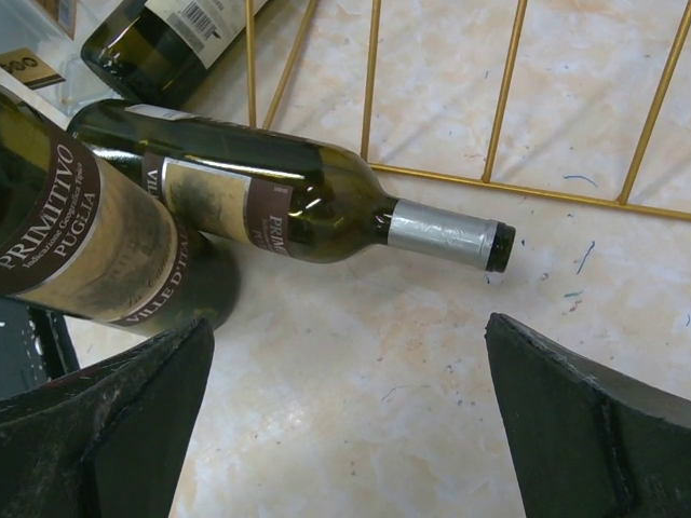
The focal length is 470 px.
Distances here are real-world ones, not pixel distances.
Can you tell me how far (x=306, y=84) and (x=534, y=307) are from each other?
0.240 m

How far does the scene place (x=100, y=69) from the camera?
0.338 m

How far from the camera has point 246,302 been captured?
32.4 cm

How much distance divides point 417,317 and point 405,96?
0.551 ft

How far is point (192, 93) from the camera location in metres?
0.372

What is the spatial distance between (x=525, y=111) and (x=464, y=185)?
7.1cm

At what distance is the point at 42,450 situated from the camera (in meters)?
0.069

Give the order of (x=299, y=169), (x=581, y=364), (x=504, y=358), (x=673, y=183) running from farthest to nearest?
(x=673, y=183), (x=299, y=169), (x=504, y=358), (x=581, y=364)

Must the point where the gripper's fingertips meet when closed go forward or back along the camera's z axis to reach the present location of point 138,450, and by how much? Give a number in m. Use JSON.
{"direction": "back", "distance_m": 0.050}

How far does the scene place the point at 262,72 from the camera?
1.259 ft

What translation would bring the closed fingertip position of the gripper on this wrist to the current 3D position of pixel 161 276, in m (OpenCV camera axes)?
(-0.095, -0.012, 0.092)

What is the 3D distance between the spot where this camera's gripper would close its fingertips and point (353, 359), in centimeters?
15.4

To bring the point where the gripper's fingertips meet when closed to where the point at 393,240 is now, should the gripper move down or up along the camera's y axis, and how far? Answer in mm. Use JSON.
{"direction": "up", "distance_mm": 32}

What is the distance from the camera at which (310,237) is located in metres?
0.265

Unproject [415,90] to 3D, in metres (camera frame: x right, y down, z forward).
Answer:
(0.053, -0.127, 0.350)

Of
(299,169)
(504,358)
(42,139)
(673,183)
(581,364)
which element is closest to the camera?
(581,364)

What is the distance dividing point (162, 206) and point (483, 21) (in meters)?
0.278

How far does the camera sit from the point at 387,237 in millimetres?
270

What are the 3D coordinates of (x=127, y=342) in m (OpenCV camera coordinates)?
(-0.153, 0.059, 0.333)

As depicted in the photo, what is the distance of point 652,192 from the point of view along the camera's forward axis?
0.954ft

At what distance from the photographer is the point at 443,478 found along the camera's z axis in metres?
0.265

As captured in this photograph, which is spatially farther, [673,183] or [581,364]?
[673,183]

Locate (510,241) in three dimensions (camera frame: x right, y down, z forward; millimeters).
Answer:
(90, -10, 251)

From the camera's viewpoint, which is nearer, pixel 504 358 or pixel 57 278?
pixel 504 358

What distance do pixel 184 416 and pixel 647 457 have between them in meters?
0.105

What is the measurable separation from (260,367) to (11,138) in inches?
7.57

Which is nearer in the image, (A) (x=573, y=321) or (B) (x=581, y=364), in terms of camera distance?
(B) (x=581, y=364)
